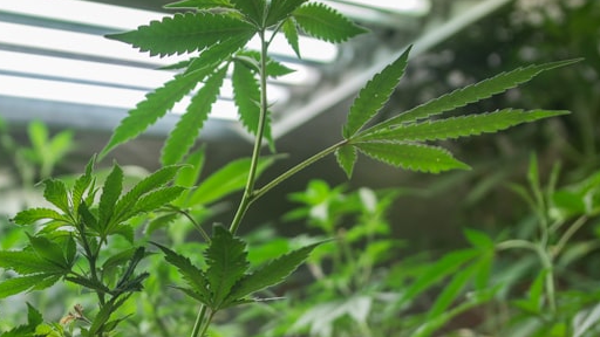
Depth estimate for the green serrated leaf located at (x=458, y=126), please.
About 42.8 centimeters
